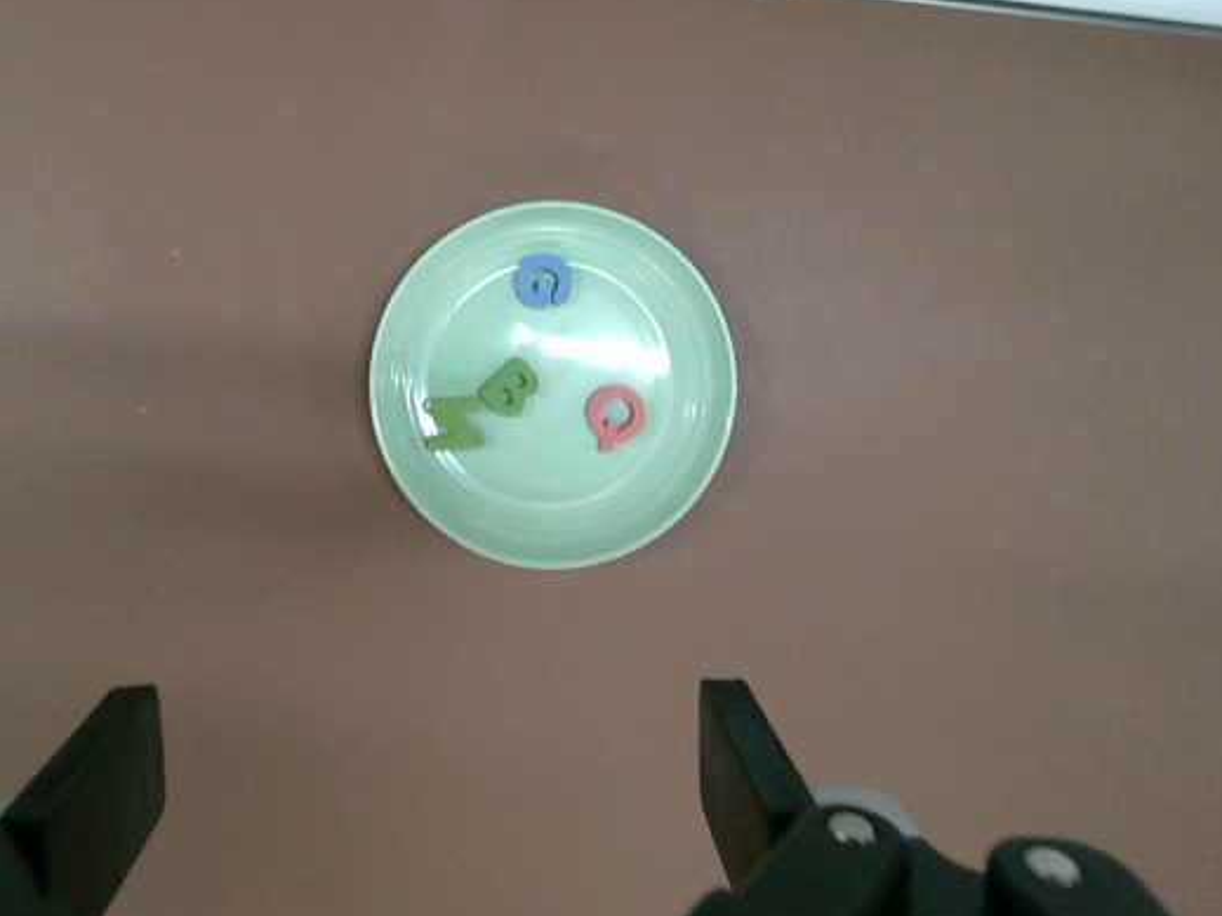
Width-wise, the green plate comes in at 0.197 metres.
